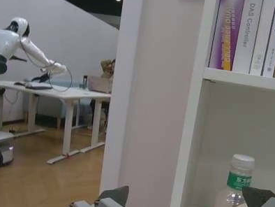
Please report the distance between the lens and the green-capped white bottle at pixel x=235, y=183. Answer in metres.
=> Approx. 0.452 metres
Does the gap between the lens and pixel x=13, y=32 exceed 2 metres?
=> Yes
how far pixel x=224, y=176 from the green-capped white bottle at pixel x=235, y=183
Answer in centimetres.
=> Approx. 22.9 centimetres
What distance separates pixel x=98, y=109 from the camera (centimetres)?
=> Approx. 371.7 centimetres
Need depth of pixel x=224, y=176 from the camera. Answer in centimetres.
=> Approx. 67.0 centimetres
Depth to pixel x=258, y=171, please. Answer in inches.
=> Approx. 25.2 inches
